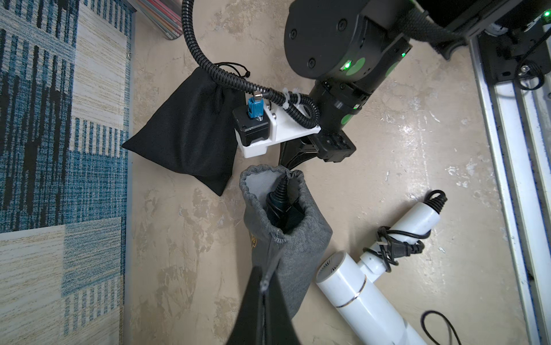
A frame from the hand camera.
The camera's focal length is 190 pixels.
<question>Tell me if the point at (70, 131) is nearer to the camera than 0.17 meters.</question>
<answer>No.</answer>
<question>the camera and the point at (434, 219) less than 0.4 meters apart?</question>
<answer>Yes.</answer>
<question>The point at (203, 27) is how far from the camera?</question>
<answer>Approximately 0.462 meters.</answer>
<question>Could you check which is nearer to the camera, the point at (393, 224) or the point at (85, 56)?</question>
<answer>The point at (393, 224).</answer>
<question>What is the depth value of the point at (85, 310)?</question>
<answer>Approximately 0.395 meters.</answer>
